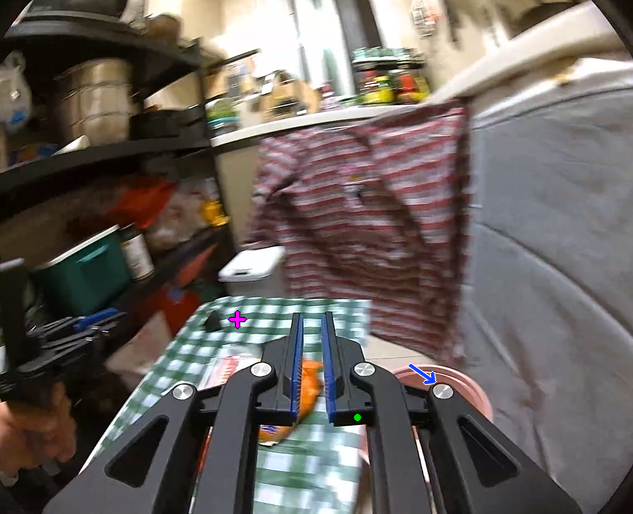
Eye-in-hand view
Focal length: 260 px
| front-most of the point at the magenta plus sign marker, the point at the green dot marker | The point at the green dot marker |
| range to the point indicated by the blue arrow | 43.2 centimetres |
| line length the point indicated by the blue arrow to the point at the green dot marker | 47.6 centimetres |
